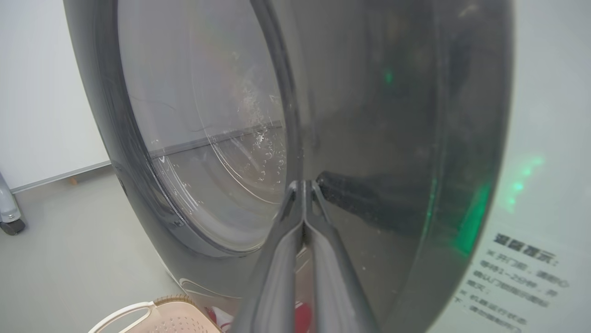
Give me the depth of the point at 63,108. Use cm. 76.4 cm
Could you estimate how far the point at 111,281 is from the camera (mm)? 599 mm
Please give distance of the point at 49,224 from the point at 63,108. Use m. 0.416 m
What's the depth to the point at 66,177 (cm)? 85.9 cm
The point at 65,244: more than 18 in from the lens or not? yes
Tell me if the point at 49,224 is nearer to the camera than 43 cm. no
